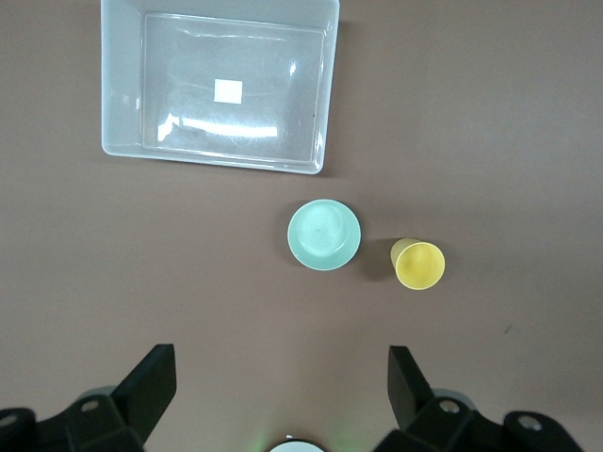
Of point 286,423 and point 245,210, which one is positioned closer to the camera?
point 245,210

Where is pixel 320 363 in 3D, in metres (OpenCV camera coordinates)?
(0.031, 0.251, 0.688)

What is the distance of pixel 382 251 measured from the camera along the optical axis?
64.8 cm

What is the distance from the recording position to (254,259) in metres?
0.652

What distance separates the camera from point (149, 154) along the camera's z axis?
0.565 m

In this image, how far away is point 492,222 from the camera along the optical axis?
635mm

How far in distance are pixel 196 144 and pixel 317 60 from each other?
242 mm

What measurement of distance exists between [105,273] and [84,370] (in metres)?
0.204

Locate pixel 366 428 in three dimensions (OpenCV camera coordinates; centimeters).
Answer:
(12.3, 39.2, 71.4)

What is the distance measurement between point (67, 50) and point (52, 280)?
0.398m

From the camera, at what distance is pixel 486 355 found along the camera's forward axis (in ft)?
2.240

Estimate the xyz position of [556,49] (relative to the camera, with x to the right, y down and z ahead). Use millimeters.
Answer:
(404, -290, 580)

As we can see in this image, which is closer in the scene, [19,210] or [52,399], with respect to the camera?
[19,210]

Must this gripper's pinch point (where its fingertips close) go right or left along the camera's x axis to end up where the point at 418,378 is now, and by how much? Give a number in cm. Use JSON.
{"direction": "right", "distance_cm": 4.9}

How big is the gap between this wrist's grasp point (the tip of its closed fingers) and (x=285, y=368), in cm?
56.4

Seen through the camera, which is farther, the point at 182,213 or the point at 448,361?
the point at 448,361

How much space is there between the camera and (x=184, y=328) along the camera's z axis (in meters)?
0.677

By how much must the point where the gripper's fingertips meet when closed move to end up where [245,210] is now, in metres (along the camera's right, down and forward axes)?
(-0.092, -0.096, 0.471)

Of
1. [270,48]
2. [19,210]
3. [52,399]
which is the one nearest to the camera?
[270,48]

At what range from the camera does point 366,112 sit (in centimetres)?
60.2

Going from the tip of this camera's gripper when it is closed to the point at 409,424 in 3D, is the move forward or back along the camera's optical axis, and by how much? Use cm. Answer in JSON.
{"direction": "back", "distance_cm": 5.8}

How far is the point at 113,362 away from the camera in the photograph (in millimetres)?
691

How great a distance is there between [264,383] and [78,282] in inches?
15.42

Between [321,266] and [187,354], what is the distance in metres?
0.312

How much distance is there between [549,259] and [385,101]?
406 mm

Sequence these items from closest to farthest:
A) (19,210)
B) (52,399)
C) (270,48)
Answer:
1. (270,48)
2. (19,210)
3. (52,399)

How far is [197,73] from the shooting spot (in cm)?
59.5
